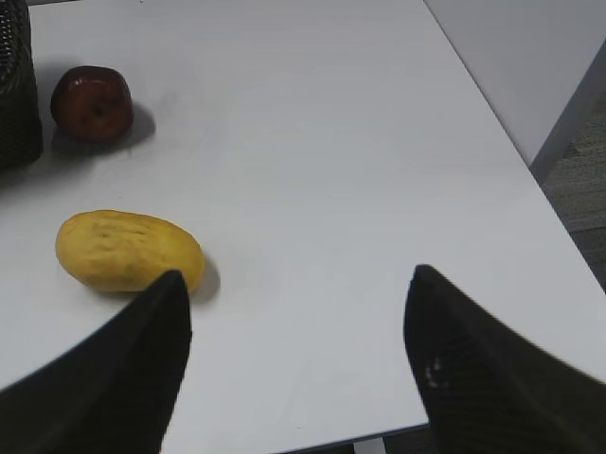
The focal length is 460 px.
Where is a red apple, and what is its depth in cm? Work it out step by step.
Location: (92, 101)
Opposite edges: (91, 66), (91, 143)
Apparent size = 143 - 66 = 77 px
Real size ≈ 6.9 cm
Depth = focal length * real size / apparent size = 460 * 6.9 / 77 = 41.2 cm
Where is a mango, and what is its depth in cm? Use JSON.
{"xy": [128, 250], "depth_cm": 32.7}
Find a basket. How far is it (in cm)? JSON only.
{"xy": [18, 89], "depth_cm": 37.5}
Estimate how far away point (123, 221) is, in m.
0.340
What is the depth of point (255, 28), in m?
0.573
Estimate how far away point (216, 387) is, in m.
0.319
